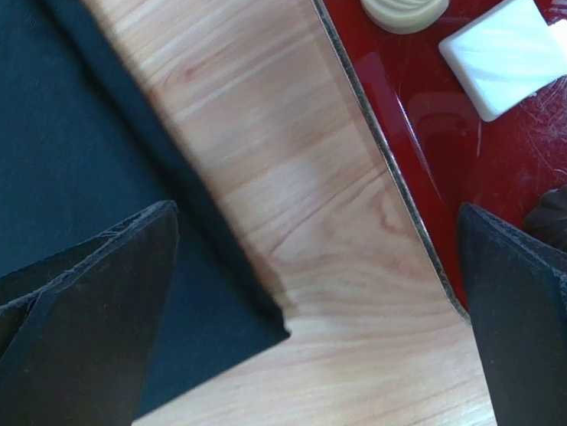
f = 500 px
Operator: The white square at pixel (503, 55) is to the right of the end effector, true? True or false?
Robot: True.
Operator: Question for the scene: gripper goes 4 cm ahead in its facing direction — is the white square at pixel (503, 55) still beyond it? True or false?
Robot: False.
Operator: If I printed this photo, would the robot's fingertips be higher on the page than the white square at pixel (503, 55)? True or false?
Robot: False.
